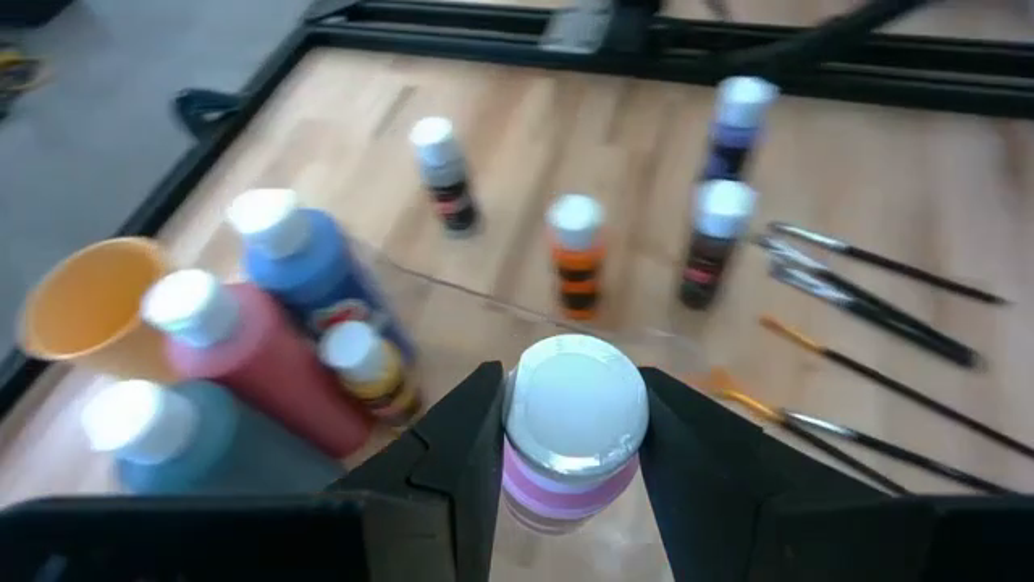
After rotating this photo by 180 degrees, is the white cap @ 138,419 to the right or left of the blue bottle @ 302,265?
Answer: Right
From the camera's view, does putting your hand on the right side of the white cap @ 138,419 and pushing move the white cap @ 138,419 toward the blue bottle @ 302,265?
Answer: No
